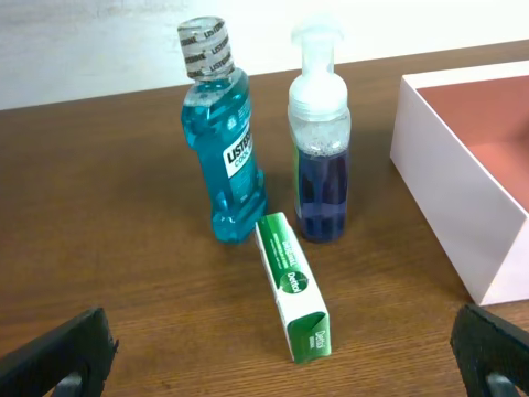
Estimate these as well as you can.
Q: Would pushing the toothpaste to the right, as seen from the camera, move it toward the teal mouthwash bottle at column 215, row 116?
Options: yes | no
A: no
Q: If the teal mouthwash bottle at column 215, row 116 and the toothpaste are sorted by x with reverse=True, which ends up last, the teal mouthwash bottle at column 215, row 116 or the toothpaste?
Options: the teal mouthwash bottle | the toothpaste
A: the teal mouthwash bottle
